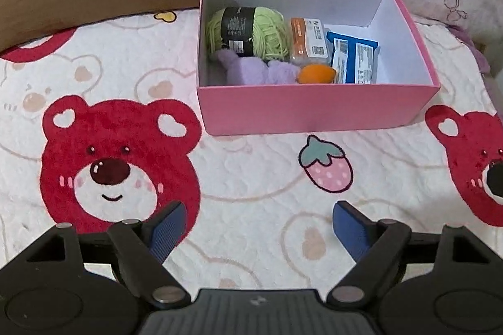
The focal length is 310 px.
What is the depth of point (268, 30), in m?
0.388
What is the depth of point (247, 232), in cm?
33.4
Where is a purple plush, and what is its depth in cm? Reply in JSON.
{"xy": [253, 73], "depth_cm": 38.3}
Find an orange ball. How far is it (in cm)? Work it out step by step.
Position in the image: (317, 74)
Edges: (298, 73), (336, 73)
Size in the image = 336 - 298 = 38 px
True size ≈ 5.2 cm
Distance = focal length × true size / size in the image = 310 × 5.2 / 38 = 42.4 cm
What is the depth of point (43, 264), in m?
0.061
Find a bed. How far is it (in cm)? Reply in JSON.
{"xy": [253, 177], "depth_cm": 36.9}
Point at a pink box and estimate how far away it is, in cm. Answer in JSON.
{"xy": [315, 111], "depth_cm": 35.2}
